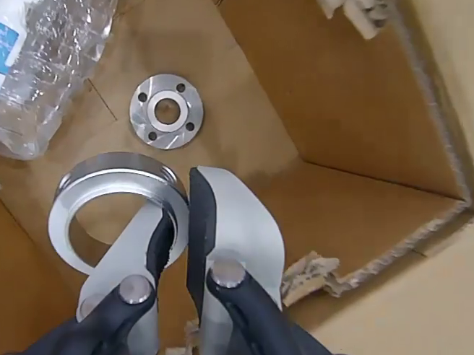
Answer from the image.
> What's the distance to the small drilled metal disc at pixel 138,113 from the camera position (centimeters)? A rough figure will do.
Around 27 centimeters
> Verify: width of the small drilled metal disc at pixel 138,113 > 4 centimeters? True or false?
True
